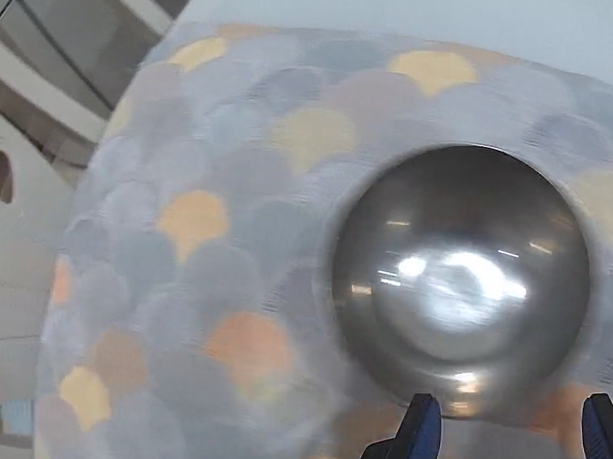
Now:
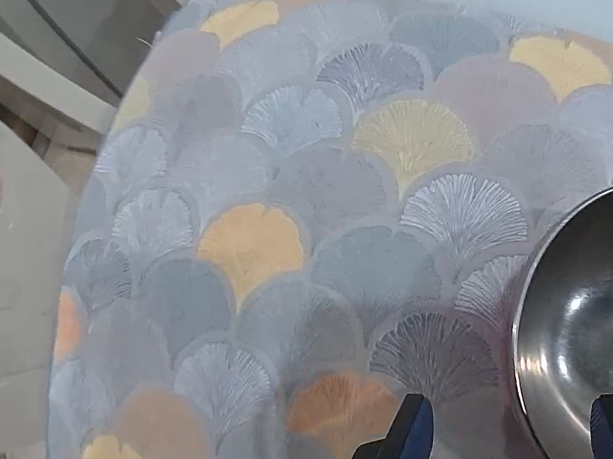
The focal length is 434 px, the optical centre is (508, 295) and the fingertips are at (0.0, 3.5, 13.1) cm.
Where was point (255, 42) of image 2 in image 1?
[208, 70]
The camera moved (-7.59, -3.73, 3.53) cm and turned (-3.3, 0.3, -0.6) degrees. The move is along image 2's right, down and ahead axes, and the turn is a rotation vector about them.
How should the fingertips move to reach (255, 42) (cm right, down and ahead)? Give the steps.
In image 1: (208, 70)
Lens distortion: too large to triangulate
Estimated depth ≈ 18.2 cm
Right of the camera ≈ -14.2 cm
Down from the camera ≈ -14.3 cm
Offset = (right, down, depth) − fingertips = (-14.2, -14.3, 18.2) − (0.0, 3.5, 13.1) = (-14.2, -17.8, 5.1) cm
Between the fingers? no
